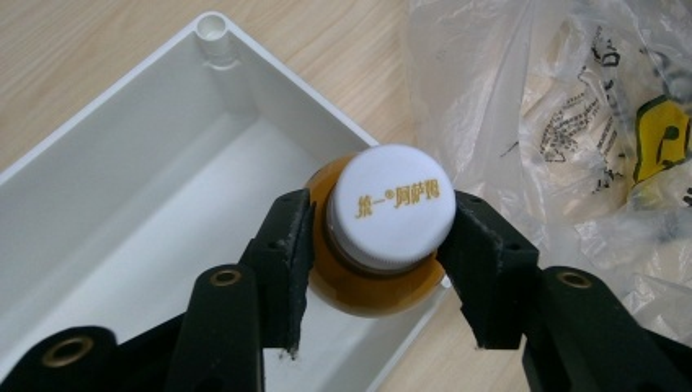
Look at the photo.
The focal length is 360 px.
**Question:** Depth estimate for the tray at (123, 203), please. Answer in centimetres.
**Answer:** I'd say 24.0 cm.

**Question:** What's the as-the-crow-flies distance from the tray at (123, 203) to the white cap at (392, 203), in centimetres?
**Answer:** ~22.6 cm

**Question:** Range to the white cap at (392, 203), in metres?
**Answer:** Maybe 0.082 m.

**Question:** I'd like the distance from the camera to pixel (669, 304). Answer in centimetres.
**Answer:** Roughly 17.5 cm.

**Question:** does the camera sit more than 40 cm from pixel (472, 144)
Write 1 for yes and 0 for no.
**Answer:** 0

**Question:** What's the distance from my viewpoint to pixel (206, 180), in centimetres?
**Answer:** It's 25.6 cm away.

